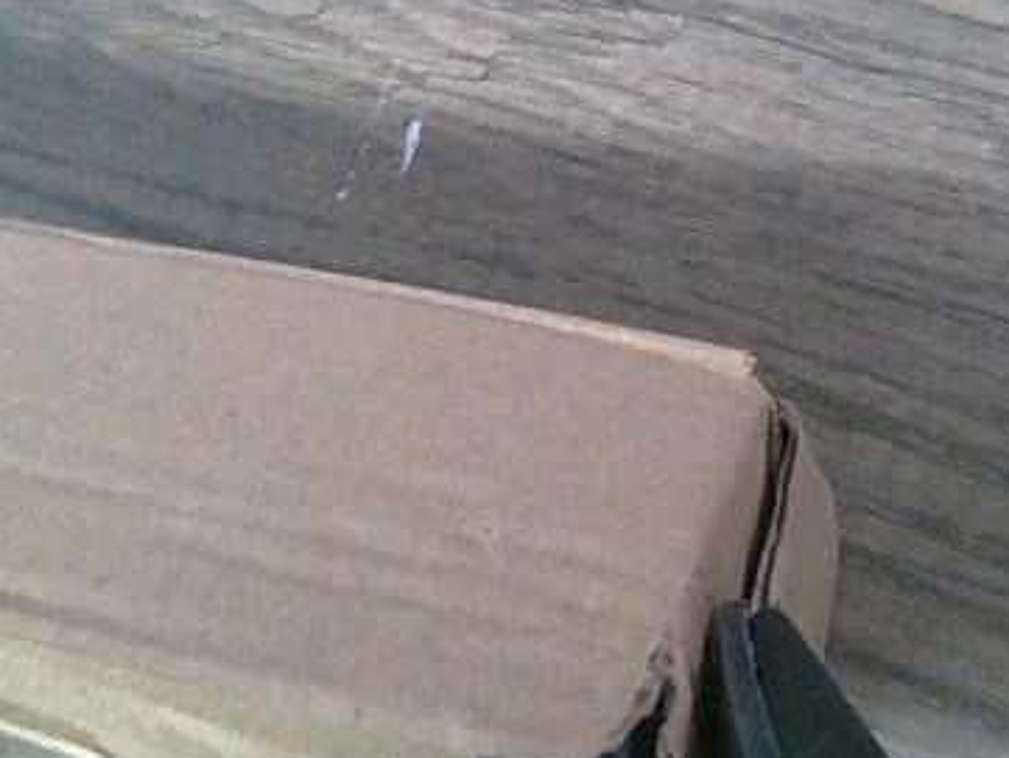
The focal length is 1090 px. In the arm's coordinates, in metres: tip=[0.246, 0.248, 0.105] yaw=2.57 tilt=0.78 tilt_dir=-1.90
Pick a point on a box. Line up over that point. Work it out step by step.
Box: pixel (272, 541)
Where the gripper would land: (680, 676)
Error right in the image ≈ -0.028 m
Error up in the image ≈ 0.010 m
Image right, in the arm's axes = (cos(yaw), sin(yaw)) = (cos(2.57), sin(2.57)) = (-0.841, 0.541)
Image up, in the arm's axes = (-sin(yaw), cos(yaw)) = (-0.541, -0.841)
Move = error right · image right + error up · image up = -0.028 · (-0.841, 0.541) + 0.010 · (-0.541, -0.841) = (0.018, -0.024) m
New position = tip + move = (0.246, 0.248) + (0.018, -0.024) = (0.264, 0.224) m
Distance to move = √(0.018² + (-0.024)²) = 0.030 m
Lined up to begin with (within 0.02 m)? 0.030 ≥ 0.02, so no
